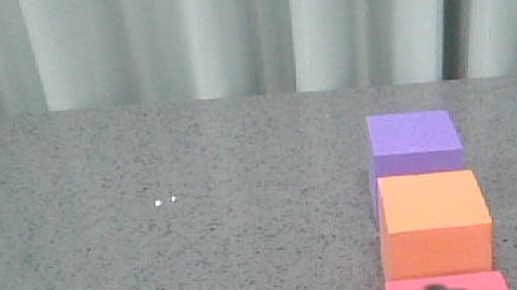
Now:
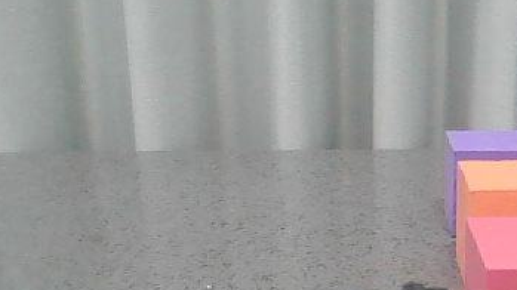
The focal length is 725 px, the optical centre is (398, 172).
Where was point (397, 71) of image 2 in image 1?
[315, 12]
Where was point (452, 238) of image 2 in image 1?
[378, 231]
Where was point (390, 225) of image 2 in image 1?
[318, 216]
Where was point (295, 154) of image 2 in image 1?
[216, 106]
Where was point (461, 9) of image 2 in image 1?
out of view
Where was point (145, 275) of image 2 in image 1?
out of view
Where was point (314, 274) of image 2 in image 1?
out of view
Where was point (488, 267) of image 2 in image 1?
out of view
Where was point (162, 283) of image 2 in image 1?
out of view
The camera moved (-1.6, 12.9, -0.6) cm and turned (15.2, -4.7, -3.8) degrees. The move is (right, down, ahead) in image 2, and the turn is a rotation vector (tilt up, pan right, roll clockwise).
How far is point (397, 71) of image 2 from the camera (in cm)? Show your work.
In image 1: (315, 12)
Lens distortion: small
Corrected for the turn = (315, 12) rotated by (-15.2, 4.7, 3.8) degrees = (380, 204)
Disparity in y = 204 − 71 = 133 px
Pixels from centre = 204 − 172 = 32 px
Depth = (focal length × move down − pixels from centre × move ahead) / disparity = (725 × 12.9 − 32 × (-0.6)) / 133 = (9352.5 − (-19.2)) / 133 = 9371.7 / 133 = 70.5 cm
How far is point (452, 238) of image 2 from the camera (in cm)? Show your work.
In image 1: (378, 231)
Lens distortion: small
Corrected for the turn = (378, 231) rotated by (-15.2, 4.7, 3.8) degrees = (428, 434)
Disparity in y = 434 − 238 = 196 px
Pixels from centre = 434 − 172 = 262 px
Depth = (focal length × move down − pixels from centre × move ahead) / disparity = (725 × 12.9 − 262 × (-0.6)) / 196 = (9352.5 − (-157.2)) / 196 = 9509.7 / 196 = 48.5 cm
